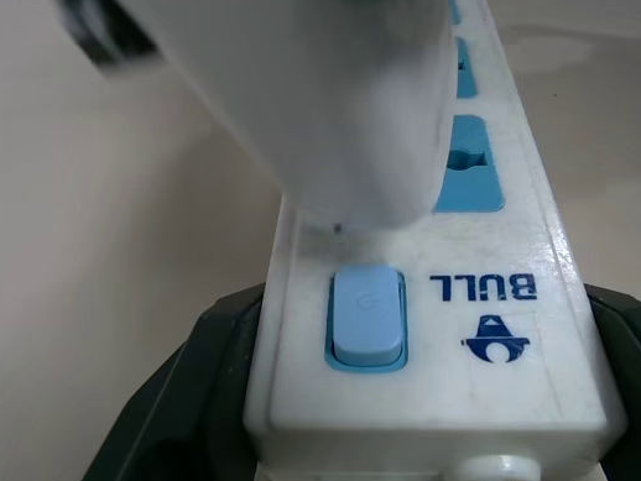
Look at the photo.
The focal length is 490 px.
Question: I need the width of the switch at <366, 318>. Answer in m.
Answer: It measures about 0.01 m.

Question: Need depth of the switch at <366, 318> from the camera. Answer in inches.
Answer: Estimated at 3 in.

